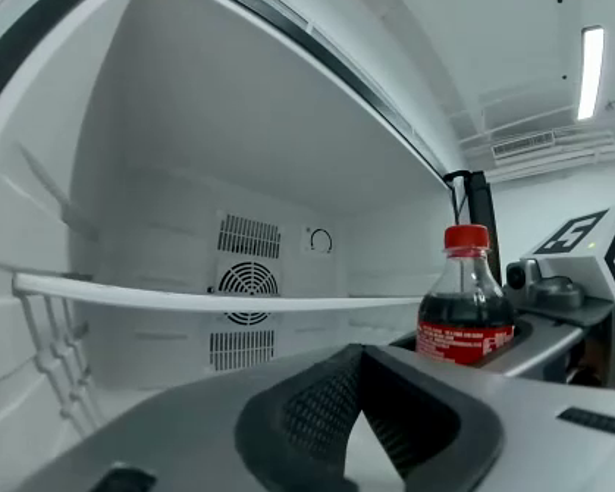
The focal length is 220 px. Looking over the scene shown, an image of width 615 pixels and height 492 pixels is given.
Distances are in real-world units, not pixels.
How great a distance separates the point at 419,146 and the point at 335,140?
0.099 m

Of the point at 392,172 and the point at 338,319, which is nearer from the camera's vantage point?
the point at 392,172

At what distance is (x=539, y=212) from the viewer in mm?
1998

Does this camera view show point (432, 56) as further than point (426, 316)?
Yes

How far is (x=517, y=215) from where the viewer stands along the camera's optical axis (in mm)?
2234

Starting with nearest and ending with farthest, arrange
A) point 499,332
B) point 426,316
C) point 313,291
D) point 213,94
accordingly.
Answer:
point 499,332, point 426,316, point 213,94, point 313,291

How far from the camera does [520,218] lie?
2192 mm

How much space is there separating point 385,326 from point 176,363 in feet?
0.939

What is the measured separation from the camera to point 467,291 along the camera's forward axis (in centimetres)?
9.9

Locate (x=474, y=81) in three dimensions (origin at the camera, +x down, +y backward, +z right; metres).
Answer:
(-1.861, -1.637, 1.729)

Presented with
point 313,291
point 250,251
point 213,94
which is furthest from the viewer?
point 313,291

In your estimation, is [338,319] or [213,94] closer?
[213,94]

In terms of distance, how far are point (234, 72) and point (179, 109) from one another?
66 millimetres

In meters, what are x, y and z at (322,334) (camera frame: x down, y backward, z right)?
(0.150, -0.363, 0.021)

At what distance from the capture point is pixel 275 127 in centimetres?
18.7

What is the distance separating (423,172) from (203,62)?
0.781 feet

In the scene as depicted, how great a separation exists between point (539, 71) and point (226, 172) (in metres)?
3.205

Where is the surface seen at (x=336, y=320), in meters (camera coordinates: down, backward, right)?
(0.134, -0.383, 0.049)

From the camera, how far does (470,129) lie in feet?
7.557

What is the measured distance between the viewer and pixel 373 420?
0.291 ft

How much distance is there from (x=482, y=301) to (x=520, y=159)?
3.436 m

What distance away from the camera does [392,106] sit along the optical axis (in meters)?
1.313

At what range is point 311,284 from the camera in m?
0.360
